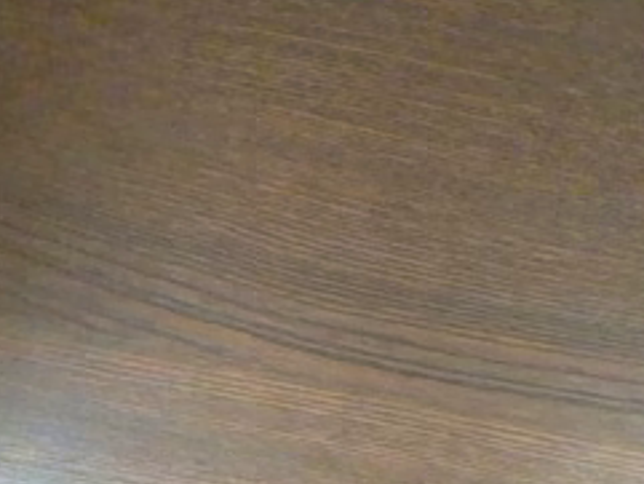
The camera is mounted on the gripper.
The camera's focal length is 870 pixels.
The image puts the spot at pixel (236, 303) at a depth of 0.342 meters.
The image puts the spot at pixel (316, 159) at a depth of 0.330 meters.
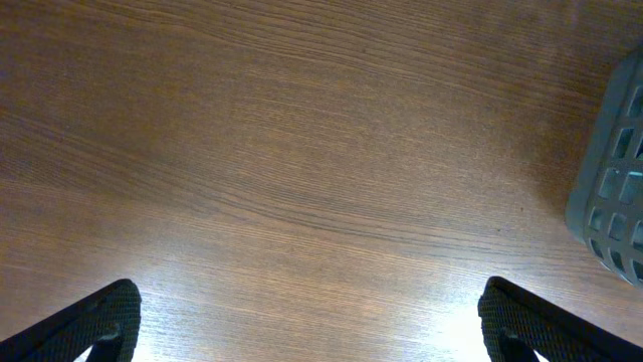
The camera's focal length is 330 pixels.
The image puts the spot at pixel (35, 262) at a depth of 0.348 meters.
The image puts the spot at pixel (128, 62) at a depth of 0.314 meters.
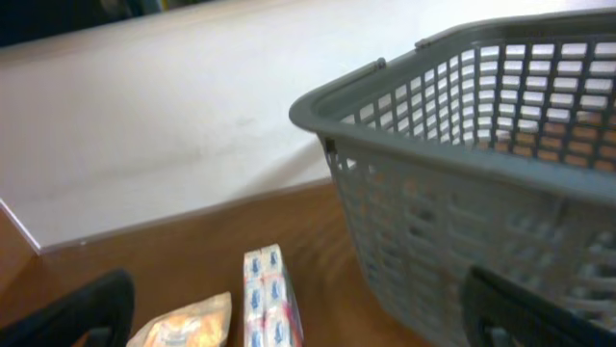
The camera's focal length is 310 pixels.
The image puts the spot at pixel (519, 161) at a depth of 0.150 meters.
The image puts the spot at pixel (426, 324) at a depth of 0.329 meters.
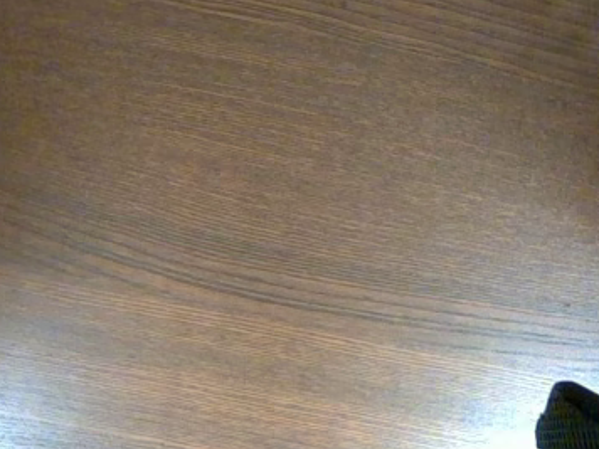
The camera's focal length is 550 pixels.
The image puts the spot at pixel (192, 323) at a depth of 0.341 meters.
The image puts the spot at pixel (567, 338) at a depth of 0.353 meters.
